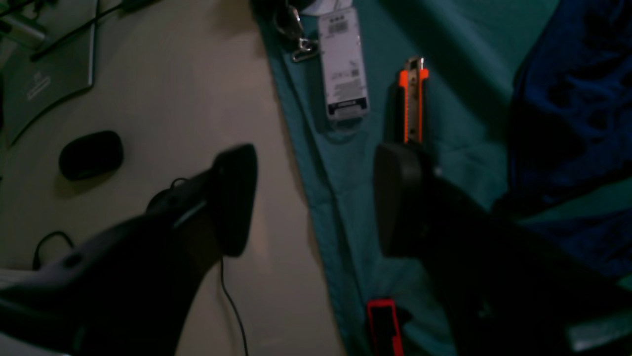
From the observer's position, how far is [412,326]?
0.909ft

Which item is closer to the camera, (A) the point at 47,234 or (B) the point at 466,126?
(B) the point at 466,126

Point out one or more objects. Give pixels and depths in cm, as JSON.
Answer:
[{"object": "orange utility knife", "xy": [412, 104], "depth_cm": 28.7}, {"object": "black mouse", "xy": [91, 154], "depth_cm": 42.3}, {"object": "t-shirt", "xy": [572, 109], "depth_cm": 24.5}, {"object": "white tag", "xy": [343, 65], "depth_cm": 30.8}]

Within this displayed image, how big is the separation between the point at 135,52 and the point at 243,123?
252 millimetres

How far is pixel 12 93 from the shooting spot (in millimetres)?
540

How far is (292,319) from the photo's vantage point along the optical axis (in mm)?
317

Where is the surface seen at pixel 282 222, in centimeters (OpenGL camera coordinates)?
(-4.7, -5.1, -33.0)

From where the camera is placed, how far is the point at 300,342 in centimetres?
31.1

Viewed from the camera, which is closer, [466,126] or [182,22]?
[466,126]

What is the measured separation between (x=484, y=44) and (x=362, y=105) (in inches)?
5.48

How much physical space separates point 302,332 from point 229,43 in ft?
1.277

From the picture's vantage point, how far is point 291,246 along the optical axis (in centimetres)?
32.4

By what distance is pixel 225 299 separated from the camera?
34.7cm

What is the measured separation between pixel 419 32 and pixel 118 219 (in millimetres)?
498

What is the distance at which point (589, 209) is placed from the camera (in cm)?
24.3

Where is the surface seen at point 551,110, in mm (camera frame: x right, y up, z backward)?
(217, 66, -250)

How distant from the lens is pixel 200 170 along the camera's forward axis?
375mm

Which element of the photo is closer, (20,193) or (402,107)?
(402,107)
